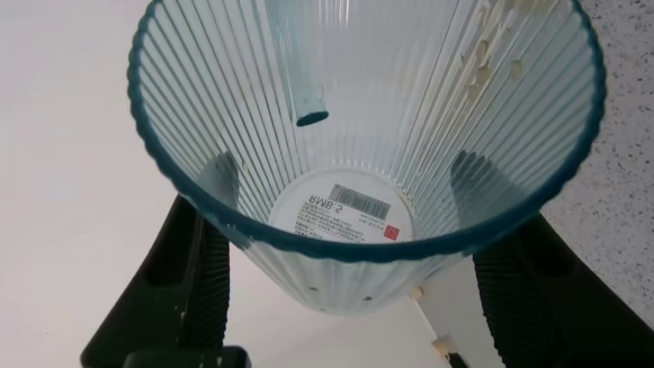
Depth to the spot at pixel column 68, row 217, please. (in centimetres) 42.8 cm
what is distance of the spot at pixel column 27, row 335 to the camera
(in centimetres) 53.9 cm
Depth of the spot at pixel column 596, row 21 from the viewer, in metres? 0.233 m
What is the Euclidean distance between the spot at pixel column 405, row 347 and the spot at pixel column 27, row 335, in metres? 0.957 m
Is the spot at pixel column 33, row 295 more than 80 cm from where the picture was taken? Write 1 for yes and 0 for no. 0
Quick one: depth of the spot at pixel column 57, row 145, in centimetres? 36.6 cm
